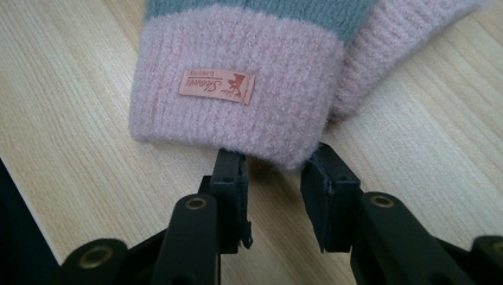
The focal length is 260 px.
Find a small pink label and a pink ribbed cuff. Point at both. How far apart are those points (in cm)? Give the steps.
Small pink label: pixel (217, 86), depth ≈ 9.7 cm
Pink ribbed cuff: pixel (237, 113), depth ≈ 9.6 cm
Gap in the image plane ≈ 1.3 cm
Depth gap = 9.7 − 9.6 = 0.1 cm
Total distance = √(gap in the image plane² + depth gap²) = √(1.3² + 0.1²) = 1.3 cm
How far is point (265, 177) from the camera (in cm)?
11.1
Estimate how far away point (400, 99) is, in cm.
11.1
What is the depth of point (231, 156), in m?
0.083
